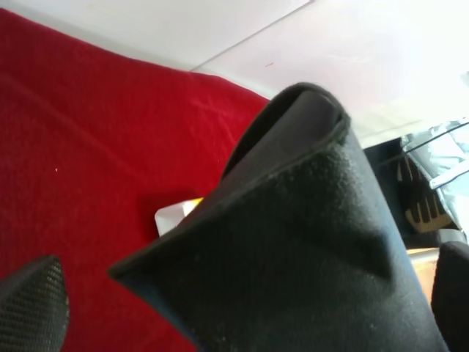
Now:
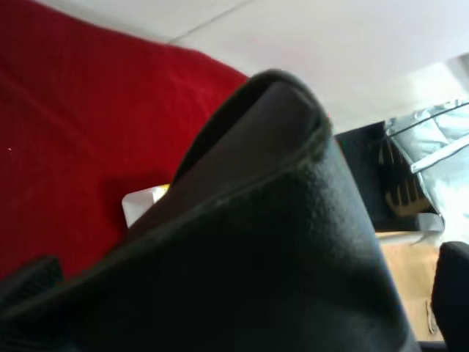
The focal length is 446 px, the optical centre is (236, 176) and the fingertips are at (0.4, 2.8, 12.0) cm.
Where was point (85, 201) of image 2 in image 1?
[122, 215]
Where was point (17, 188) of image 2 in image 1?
[63, 204]
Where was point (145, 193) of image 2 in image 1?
[175, 207]
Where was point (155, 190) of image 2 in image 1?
[185, 203]
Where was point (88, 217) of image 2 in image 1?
[125, 230]
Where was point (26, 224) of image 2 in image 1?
[73, 237]
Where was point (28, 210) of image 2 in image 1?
[74, 224]
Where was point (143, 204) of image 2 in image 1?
[173, 217]
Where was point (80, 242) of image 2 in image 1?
[119, 253]
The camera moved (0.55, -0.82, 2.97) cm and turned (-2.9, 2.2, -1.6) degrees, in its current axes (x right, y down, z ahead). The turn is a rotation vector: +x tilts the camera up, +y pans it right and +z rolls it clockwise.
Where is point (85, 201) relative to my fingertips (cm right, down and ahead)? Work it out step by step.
Same point in image 1: (122, 215)
Lens distortion: small
With the camera's turn undone = (122, 215) rotated by (2.9, -2.2, 1.6) degrees = (103, 189)
Parallax in x = 103 - 85 = 18 px
Pixels from centre = 103 - 236 = -133 px
Depth = (focal length · move right - pixels from centre · move ahead) / parallax = (446 · 0.55 - (-133) · 2.97) / 18 = (245.3 - (-395.01)) / 18 = 640.31 / 18 = 35.6 cm
Right of the camera = (x - centre x) · depth / focal length = (85 - 236) · 35.6 / 446 = -12.1 cm
Down from the camera = (y - centre y) · depth / focal length = (201 - 176) · 35.6 / 446 = 2.0 cm
Offset = (right, down, depth) - fingertips = (-12.1, 2.0, 35.6) - (0.4, 2.8, 12.0) = (-12.5, -0.8, 23.6) cm
Would the fingertips close on that exact spot? no
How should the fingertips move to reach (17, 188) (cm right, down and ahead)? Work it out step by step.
Same point in image 1: (63, 204)
Lens distortion: small
With the camera's turn undone = (63, 204) rotated by (2.9, -2.2, 1.6) degrees = (43, 177)
Parallax in x = 43 - 17 = 26 px
Pixels from centre = 43 - 236 = -193 px
Depth = (focal length · move right - pixels from centre · move ahead) / parallax = (446 · 0.55 - (-193) · 2.97) / 26 = (245.3 - (-573.21)) / 26 = 818.51 / 26 = 31.5 cm
Right of the camera ≈ -15.3 cm
Down from the camera ≈ 0.8 cm
Offset = (right, down, depth) - fingertips = (-15.3, 0.8, 31.5) - (0.4, 2.8, 12.0) = (-15.7, -2.0, 19.5) cm
Would the fingertips close on that exact spot? no
